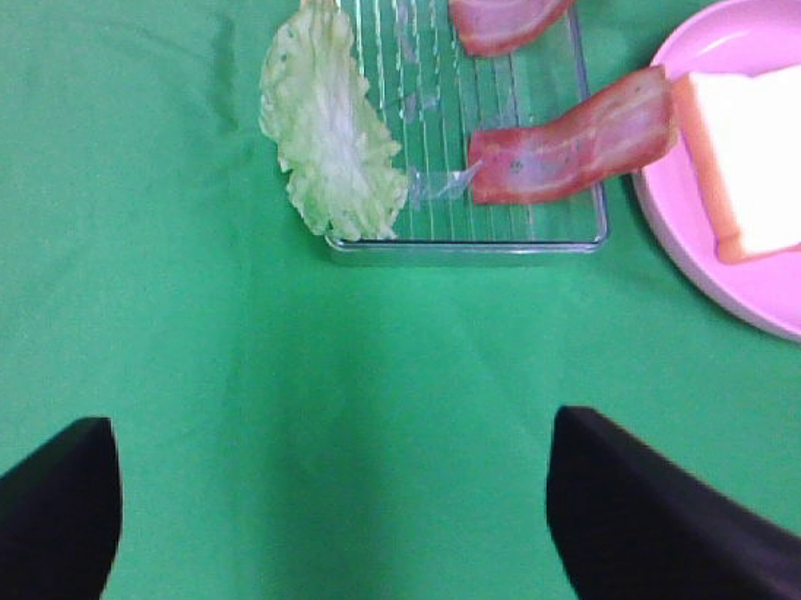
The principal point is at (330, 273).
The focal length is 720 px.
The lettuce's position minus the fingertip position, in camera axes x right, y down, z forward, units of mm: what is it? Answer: 4, -90, 213
